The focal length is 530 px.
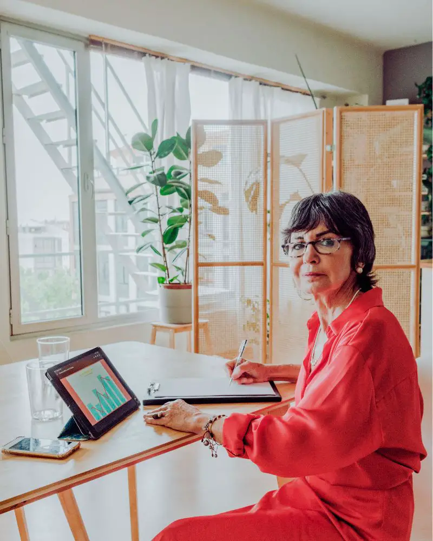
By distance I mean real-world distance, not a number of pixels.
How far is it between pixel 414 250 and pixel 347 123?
35.9 inches

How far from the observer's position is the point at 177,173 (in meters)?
3.82

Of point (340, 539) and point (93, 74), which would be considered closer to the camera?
point (340, 539)

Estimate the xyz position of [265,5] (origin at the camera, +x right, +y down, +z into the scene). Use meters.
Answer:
(0.39, -2.12, 4.25)

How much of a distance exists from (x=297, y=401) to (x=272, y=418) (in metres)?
0.22

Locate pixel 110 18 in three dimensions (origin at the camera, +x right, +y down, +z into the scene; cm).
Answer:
(-68, -161, 341)

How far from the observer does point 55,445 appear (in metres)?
1.08

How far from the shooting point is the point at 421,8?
4.40 m

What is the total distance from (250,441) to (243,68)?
400cm

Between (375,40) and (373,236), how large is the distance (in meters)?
4.63

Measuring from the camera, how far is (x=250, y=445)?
3.46 ft

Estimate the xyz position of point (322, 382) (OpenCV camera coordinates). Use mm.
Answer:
(204, 216, 1028)

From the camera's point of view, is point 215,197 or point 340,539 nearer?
point 340,539

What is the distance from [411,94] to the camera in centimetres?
546

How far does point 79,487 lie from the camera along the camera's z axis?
93.0 inches

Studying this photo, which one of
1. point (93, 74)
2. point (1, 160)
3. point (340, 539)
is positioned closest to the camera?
point (340, 539)

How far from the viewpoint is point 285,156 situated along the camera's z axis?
348 cm

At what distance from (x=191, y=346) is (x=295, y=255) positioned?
2.56 meters

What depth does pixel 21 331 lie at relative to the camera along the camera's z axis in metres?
3.39

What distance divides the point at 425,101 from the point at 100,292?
3.55m

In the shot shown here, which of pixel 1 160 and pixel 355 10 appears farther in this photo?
pixel 355 10

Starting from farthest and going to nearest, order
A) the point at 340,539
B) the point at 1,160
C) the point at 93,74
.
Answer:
1. the point at 93,74
2. the point at 1,160
3. the point at 340,539

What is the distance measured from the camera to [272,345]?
11.8ft
